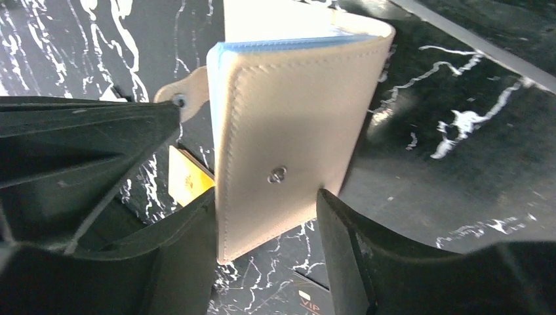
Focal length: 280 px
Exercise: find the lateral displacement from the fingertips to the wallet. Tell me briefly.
Close to 1.0 centimetres to the right.
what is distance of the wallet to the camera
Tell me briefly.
Approximately 9.1 centimetres.
